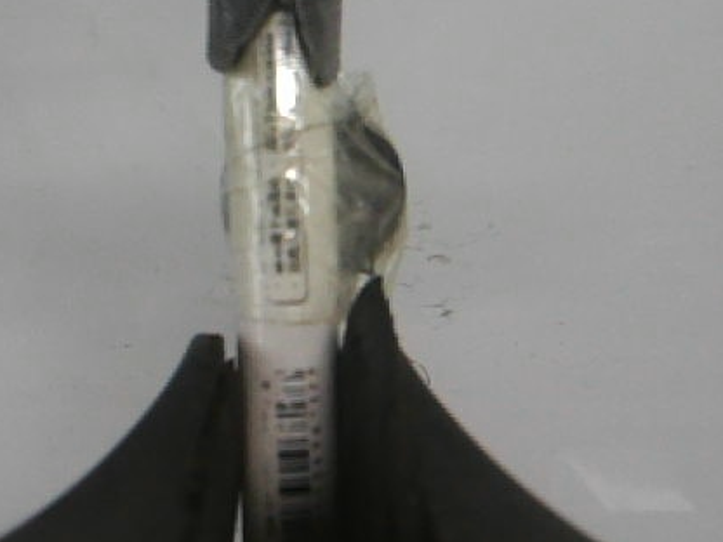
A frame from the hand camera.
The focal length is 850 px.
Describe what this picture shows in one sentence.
A white marker-like object with a barcode and clear tape around it sits between dark gripper fingers, against a pale surface with a few small dark specks.
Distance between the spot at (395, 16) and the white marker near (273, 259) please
15.4 cm
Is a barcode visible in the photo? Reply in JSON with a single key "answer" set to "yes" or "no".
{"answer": "yes"}
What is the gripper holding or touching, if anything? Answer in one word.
Marker
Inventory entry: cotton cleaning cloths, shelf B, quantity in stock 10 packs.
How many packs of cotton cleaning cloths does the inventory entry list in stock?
The entry lists 10 packs in stock.
